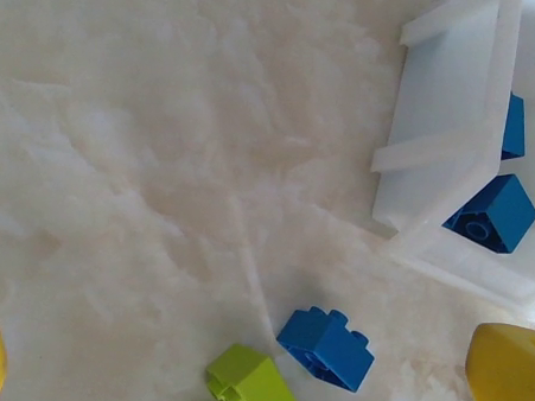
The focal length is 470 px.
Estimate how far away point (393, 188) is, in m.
0.260
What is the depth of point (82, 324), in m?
0.194
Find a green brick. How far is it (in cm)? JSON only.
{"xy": [246, 381], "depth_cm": 18.9}
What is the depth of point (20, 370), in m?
0.182
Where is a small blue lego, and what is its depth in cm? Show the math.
Pixel: (513, 150)
Endpoints: (513, 94), (513, 158)
Size in pixels = 158 − 94 = 64 px
Actual size ≈ 4.1 cm
Distance = focal length × actual size / size in pixels = 470 × 4.1 / 64 = 30.1 cm
